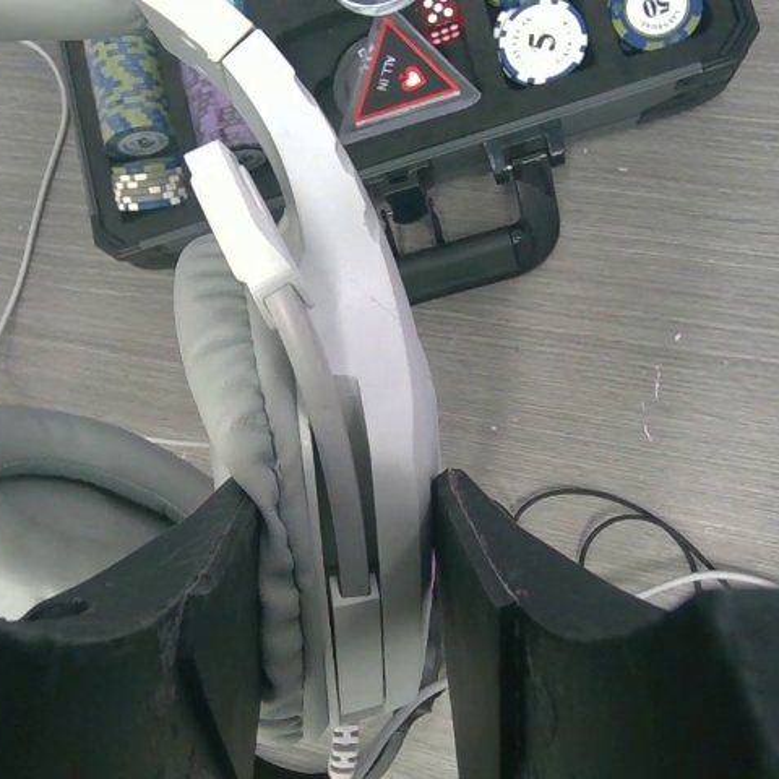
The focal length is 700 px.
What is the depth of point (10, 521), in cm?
17.2
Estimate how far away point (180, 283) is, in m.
0.132
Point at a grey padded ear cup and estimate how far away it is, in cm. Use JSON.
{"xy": [228, 341], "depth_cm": 12.4}
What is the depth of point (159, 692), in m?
0.062
